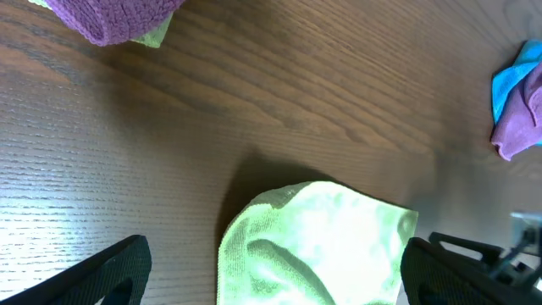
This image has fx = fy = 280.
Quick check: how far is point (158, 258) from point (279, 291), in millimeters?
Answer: Roughly 126 mm
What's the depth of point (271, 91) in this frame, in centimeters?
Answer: Roughly 24.2 cm
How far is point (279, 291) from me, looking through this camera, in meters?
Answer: Roughly 0.273 m
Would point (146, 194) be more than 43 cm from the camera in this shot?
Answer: No
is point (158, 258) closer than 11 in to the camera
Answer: Yes
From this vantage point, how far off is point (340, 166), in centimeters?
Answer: Roughly 29.9 cm
